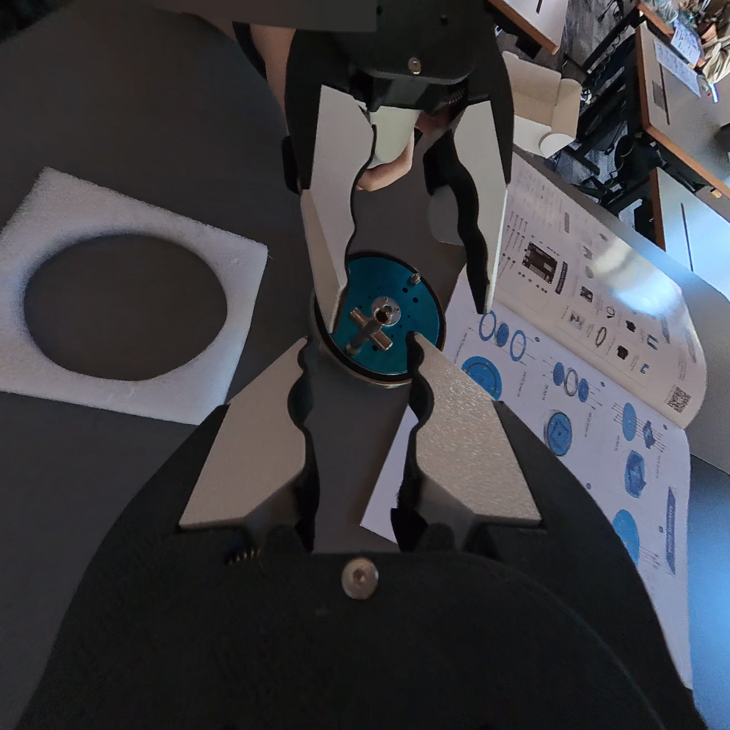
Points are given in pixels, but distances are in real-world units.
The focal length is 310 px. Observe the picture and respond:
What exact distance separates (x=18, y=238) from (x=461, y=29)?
0.230 metres

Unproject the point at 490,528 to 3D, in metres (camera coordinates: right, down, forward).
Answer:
(0.025, 0.033, 0.061)

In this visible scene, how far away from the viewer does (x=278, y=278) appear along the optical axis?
206 millimetres

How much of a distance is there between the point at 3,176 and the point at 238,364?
0.524 ft

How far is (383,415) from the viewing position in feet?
0.674

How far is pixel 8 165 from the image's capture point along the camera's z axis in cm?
16.9

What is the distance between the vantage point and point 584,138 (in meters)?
2.896

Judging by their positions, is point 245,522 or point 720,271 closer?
point 245,522

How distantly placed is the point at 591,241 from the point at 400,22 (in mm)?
320

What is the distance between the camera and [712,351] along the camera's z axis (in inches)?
14.78

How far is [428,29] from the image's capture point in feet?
0.426

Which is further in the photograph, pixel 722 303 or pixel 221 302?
pixel 722 303

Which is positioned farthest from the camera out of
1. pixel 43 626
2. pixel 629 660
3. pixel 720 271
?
pixel 720 271

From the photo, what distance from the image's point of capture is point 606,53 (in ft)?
11.808

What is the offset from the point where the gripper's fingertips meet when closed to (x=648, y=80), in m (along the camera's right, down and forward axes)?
(1.707, -1.699, 1.690)

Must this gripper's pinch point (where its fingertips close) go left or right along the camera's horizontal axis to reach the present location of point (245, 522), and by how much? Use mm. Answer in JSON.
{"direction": "left", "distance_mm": 23}

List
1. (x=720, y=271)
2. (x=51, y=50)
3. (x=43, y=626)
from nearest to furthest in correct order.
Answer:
(x=43, y=626), (x=51, y=50), (x=720, y=271)

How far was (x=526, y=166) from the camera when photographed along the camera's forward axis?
0.348 m

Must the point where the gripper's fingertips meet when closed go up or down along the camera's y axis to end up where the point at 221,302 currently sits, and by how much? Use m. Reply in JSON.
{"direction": "up", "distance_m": 0.025}

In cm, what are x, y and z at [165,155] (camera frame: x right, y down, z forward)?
(-13.2, -13.8, 20.2)

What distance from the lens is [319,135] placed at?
129 millimetres

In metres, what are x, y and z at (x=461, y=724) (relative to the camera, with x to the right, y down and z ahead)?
(0.012, 0.044, 0.037)

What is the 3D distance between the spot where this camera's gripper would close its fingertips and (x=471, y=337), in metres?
0.130

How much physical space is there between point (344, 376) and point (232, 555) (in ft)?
0.487

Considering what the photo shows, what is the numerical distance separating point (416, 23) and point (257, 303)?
15.3cm

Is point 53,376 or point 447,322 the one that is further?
point 447,322

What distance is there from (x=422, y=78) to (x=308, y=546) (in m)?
0.234
